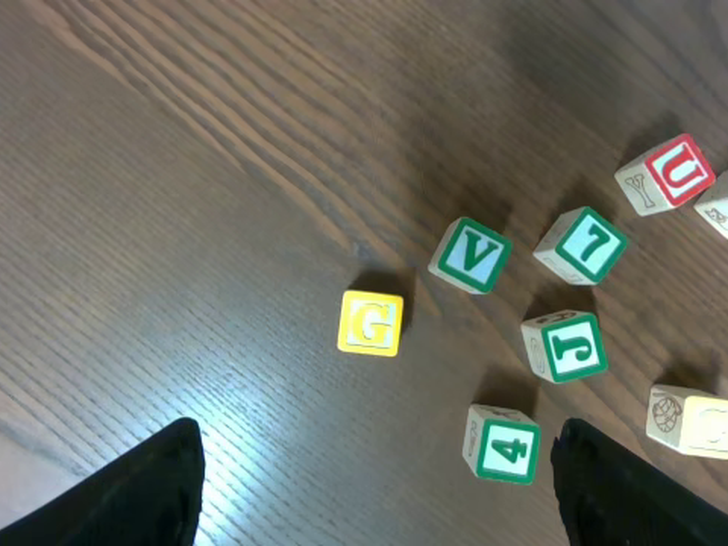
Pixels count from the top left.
The green-lettered cube located at (501,442) is on the left or the right of the end effector?
right
How big is the gap between the gripper tips and the yellow block located at (369,328)?
~15.0 cm
the depth at the green-lettered cube located at (501,442)?
~24.7 cm
